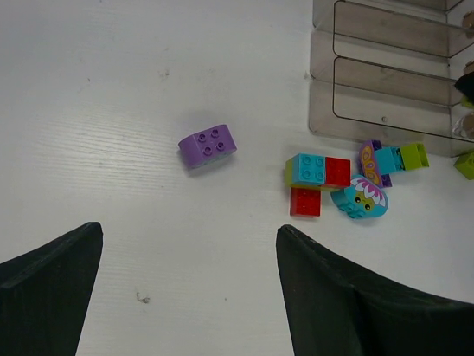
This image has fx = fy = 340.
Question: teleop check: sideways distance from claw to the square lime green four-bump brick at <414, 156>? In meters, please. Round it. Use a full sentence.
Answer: The lateral shift required before the jaws line up with the square lime green four-bump brick at <414, 156> is 0.27m to the right.

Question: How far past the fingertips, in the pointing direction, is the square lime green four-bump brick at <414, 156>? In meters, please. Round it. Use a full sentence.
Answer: In the pointing direction, the distance still to close between the jaws and the square lime green four-bump brick at <414, 156> is 0.22m.

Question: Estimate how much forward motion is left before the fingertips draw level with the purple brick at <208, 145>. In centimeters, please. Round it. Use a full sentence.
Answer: Ignoring sideways offset, the purple brick at <208, 145> is ahead of the fingertips along the gripper's pointing direction by 20cm.

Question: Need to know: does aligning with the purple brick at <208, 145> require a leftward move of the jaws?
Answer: no

